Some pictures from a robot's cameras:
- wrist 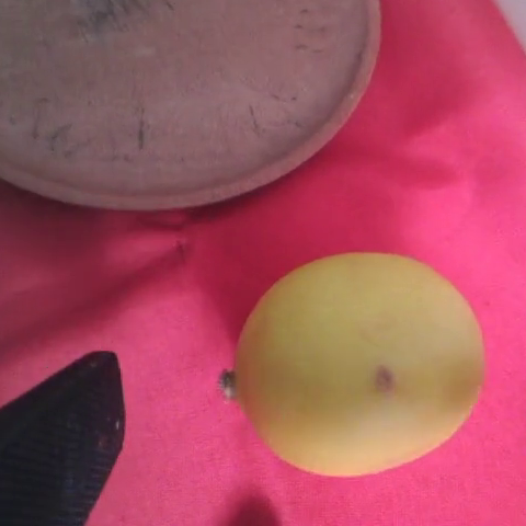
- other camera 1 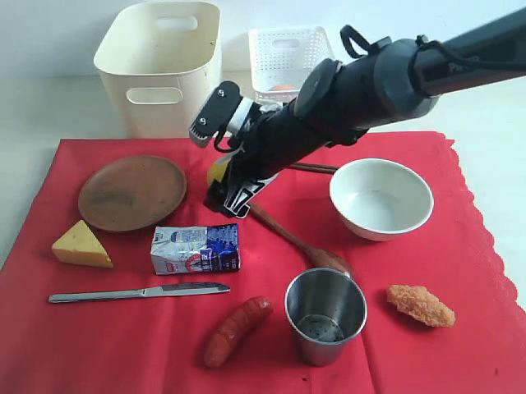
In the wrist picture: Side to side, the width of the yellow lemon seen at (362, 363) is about 5.8 centimetres.
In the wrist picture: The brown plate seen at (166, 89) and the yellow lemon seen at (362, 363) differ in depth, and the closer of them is the yellow lemon.
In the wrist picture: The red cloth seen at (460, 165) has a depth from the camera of 18.3 centimetres.
